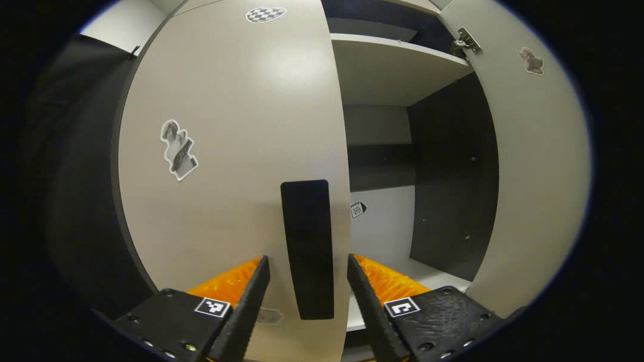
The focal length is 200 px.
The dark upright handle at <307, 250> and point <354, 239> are 38.2 centimetres apart.
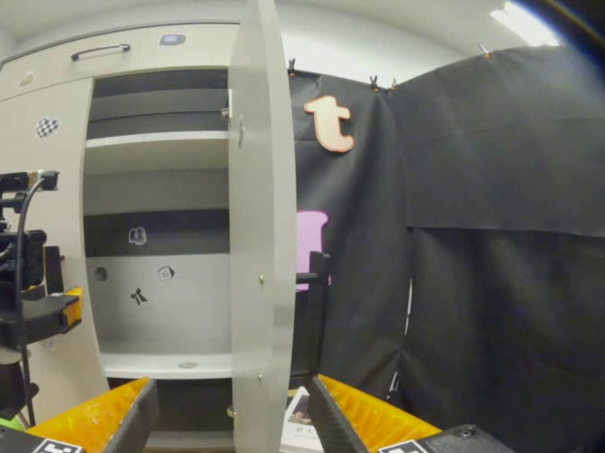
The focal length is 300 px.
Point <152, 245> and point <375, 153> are 40.7 centimetres apart.
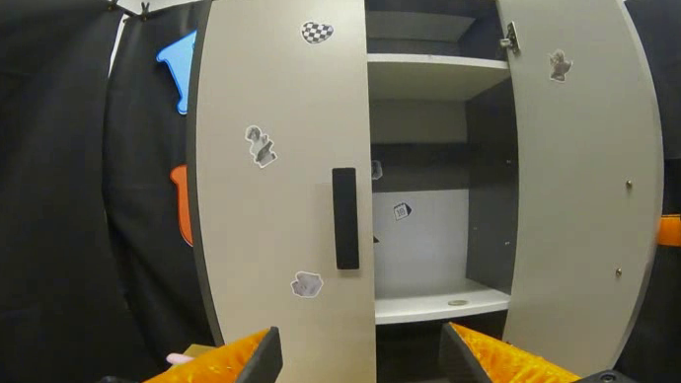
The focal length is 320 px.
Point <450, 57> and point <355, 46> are 14.4 centimetres apart.
